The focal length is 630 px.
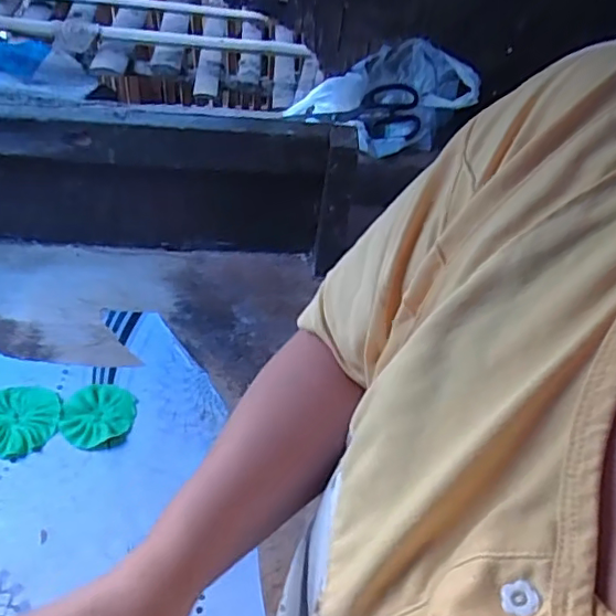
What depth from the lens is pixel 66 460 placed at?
57.4cm

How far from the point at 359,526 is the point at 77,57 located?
749 millimetres

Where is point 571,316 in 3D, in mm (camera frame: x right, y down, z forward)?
(96, 3, 230)

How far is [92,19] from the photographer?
84.7 cm

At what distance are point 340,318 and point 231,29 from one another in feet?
2.286

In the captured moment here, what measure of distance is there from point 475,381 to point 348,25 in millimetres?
616

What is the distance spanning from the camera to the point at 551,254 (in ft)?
0.790

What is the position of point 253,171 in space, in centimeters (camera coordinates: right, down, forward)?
(-5.8, -14.4, 66.5)

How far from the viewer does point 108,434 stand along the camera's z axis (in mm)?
591

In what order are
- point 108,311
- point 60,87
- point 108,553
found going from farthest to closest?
point 60,87
point 108,311
point 108,553

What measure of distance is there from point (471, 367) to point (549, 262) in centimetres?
5.2

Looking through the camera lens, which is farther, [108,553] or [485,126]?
[108,553]

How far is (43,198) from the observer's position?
0.698 meters

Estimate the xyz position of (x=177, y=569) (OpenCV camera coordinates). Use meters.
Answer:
(-0.063, 0.125, 0.302)

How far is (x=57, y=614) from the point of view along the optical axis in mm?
277

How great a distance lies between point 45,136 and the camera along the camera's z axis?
0.626 metres

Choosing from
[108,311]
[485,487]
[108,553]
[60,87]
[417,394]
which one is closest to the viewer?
[485,487]

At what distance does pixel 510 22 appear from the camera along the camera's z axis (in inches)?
28.60

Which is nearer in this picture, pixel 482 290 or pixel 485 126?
pixel 482 290

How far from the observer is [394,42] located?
74.4 centimetres

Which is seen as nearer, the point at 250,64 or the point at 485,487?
the point at 485,487

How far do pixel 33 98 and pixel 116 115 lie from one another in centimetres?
23.1

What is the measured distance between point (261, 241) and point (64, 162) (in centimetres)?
23.8
